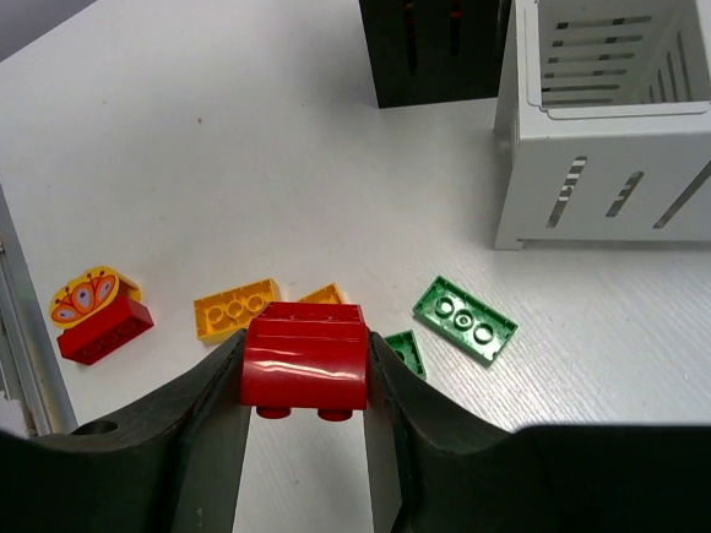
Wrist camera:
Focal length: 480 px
- To reach the white container at <607, 119>, which is stationary, would the green brick at <446, 309> move closer to the camera or farther from the camera?
[a] farther
[b] closer
- [b]
- Using the green lego at <403, 343> as the baseline, is the white container at <607, 119> closer to the camera or farther from it?
[a] farther
[b] closer
- [b]
- Relative to the photo, should the green lego at <403, 343> be pushed down or up so it arrives at the white container at <607, 119>?
[a] up
[b] down
- [a]
- Is the width of the green brick at <446, 309> over 0.7in?
[a] Yes
[b] No
- [a]
- In the wrist camera image, does the green brick at <446, 309> need to be moved right or left to be at the white container at <607, 119>?
[a] right
[b] left
- [a]
